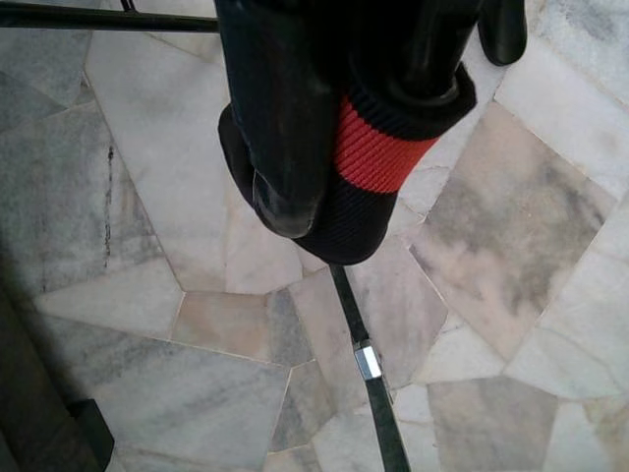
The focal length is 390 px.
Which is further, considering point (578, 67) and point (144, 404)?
point (144, 404)

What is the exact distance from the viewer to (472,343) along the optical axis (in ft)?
2.52

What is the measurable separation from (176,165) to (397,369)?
0.56m

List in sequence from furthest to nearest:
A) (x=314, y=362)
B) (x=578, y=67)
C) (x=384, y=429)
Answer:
1. (x=314, y=362)
2. (x=578, y=67)
3. (x=384, y=429)

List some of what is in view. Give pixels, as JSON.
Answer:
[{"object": "black-and-red cloth", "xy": [379, 147]}]

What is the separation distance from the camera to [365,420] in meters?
0.82

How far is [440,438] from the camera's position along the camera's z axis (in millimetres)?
837

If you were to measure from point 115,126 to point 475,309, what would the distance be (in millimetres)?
715

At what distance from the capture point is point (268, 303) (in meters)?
0.74

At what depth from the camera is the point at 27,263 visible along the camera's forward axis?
710mm

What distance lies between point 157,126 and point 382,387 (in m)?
0.53

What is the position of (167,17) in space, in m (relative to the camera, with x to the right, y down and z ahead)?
(-0.189, -0.288, 0.500)

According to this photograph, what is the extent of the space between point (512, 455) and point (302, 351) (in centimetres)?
53.3

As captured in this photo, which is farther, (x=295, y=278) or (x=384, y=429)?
(x=295, y=278)

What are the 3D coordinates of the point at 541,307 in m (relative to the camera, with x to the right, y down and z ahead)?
(0.432, 0.124, 0.748)

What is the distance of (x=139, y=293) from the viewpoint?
72.7cm

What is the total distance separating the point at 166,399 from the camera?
0.80 m

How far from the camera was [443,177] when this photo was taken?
671 mm
